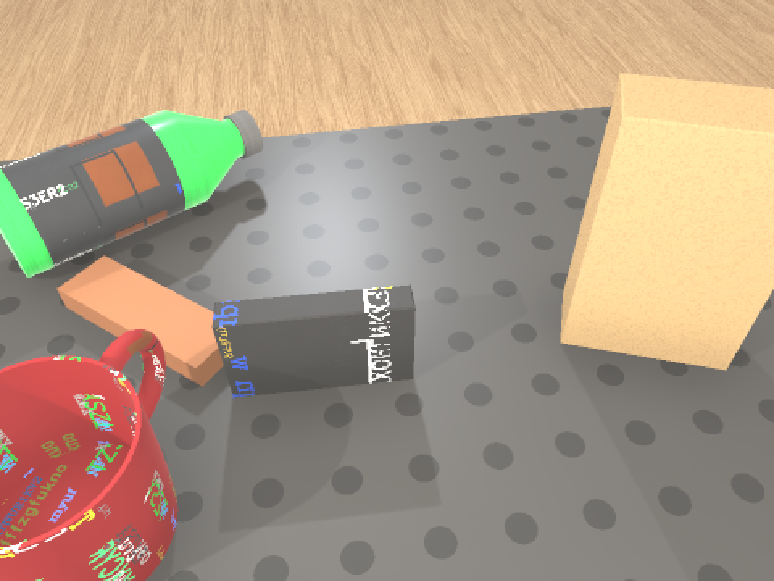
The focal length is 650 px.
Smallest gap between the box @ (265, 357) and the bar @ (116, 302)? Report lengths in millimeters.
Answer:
9mm
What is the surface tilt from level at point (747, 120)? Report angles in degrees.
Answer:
0°
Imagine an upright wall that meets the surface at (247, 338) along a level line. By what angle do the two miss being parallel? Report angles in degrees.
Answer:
0°
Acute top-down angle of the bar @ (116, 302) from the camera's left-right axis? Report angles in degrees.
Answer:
32°
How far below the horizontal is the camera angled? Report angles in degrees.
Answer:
45°
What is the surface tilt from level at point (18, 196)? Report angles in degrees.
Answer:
33°
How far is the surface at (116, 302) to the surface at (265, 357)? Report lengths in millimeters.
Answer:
104mm
